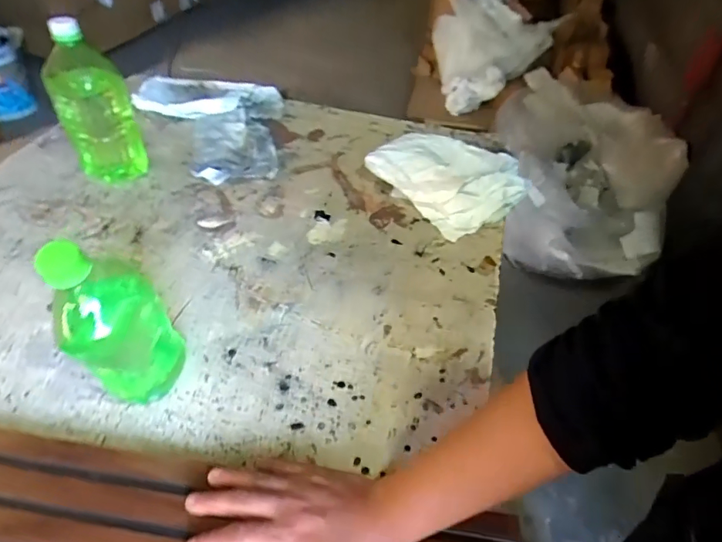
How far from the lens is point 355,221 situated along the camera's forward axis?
68.8cm

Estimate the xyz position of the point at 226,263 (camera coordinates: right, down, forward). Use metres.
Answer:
(-0.175, -0.010, 0.606)

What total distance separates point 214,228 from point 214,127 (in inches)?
10.60

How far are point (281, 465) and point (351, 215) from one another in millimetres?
386

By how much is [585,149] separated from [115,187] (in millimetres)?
2288

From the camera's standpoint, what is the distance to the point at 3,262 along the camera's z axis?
590 millimetres

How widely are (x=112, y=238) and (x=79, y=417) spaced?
0.26 meters

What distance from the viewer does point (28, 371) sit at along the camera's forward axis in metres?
0.48

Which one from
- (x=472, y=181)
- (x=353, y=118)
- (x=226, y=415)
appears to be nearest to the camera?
(x=226, y=415)

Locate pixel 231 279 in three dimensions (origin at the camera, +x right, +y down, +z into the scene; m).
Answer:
(-0.163, 0.011, 0.589)

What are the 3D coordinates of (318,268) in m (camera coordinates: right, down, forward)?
(-0.056, -0.004, 0.613)

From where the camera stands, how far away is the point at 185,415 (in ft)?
1.51

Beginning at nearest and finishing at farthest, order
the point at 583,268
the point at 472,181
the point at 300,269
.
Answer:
1. the point at 300,269
2. the point at 472,181
3. the point at 583,268

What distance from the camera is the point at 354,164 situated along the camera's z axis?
805 millimetres

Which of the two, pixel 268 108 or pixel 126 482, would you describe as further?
pixel 268 108

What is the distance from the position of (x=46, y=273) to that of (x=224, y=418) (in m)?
0.21

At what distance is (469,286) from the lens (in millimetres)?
613

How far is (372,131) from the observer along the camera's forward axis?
891 mm

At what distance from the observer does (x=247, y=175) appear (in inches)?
29.55

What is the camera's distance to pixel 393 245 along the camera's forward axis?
652mm

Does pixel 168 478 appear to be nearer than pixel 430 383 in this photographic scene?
Yes

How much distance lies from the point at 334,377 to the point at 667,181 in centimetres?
231.3

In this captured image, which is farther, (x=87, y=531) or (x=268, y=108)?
(x=268, y=108)
